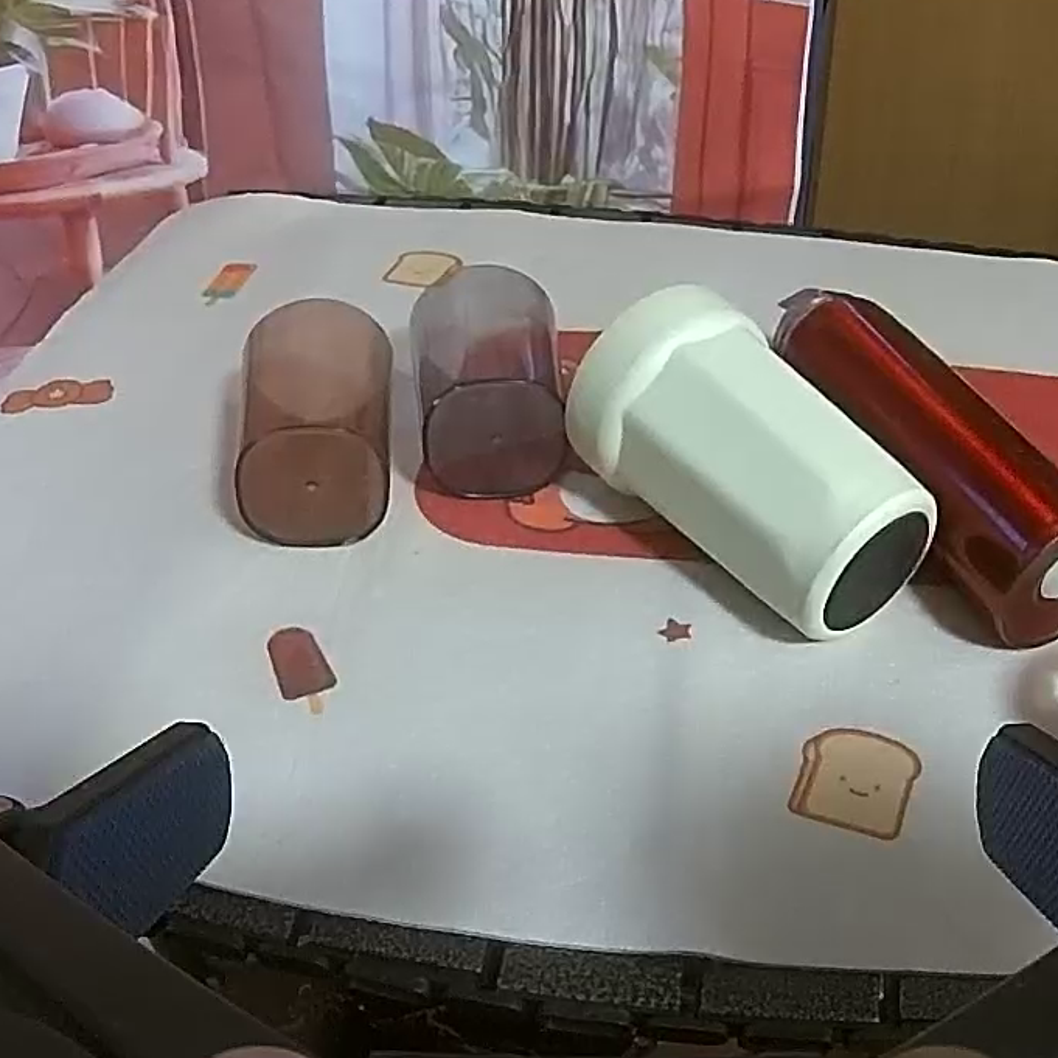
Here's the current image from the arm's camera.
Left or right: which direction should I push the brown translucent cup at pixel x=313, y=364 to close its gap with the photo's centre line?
Right.
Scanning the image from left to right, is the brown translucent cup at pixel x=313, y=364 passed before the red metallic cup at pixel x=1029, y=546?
Yes.
